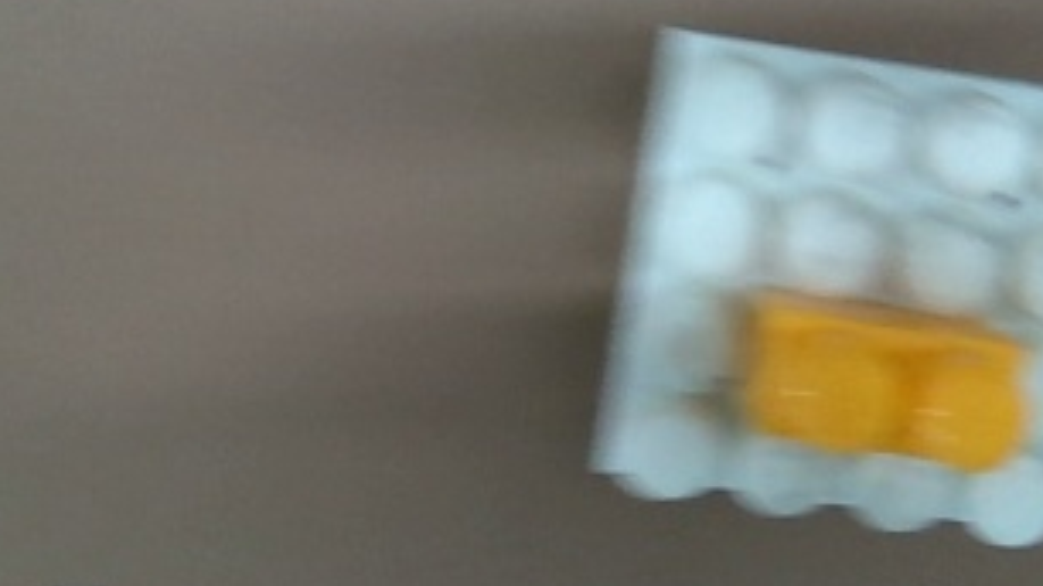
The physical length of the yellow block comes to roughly 6.6 cm.
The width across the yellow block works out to 3.4 cm.
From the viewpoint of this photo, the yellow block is 31.5 cm away.
